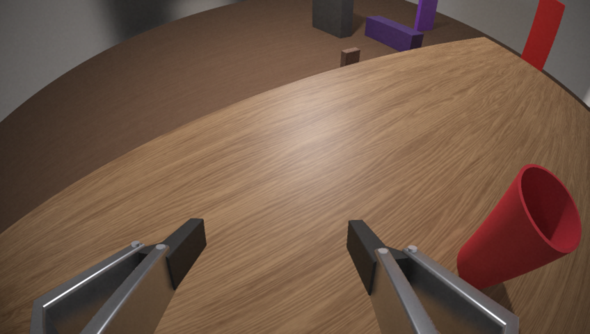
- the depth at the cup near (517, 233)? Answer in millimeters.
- About 101 millimeters.
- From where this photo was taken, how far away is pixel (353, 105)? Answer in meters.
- About 0.326 meters.
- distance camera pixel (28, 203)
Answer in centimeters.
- About 95.1 centimeters.
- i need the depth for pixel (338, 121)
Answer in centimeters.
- About 30.4 centimeters.
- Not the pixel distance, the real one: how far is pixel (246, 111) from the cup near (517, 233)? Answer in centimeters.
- About 32.0 centimeters.
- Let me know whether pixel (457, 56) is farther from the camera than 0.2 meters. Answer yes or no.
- Yes.
